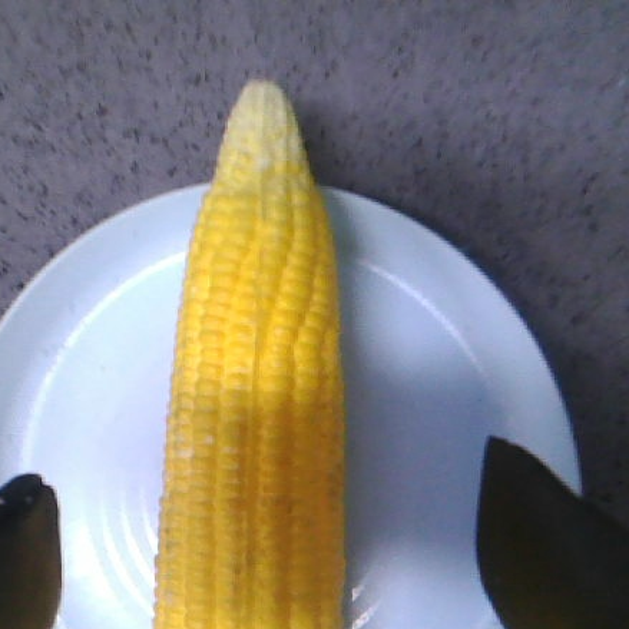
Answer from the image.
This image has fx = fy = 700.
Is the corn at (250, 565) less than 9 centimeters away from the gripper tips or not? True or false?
true

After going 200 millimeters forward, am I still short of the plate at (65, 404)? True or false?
false

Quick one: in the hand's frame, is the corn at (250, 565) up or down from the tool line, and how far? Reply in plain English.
In the gripper's own frame, the vertical correction needed to align with the corn at (250, 565) is 4.3 centimeters down.

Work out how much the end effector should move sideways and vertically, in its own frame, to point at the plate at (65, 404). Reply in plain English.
To center the plate at (65, 404) on the tool axis, the gripper moves 6.7 centimeters to the left and 3.4 centimeters down.

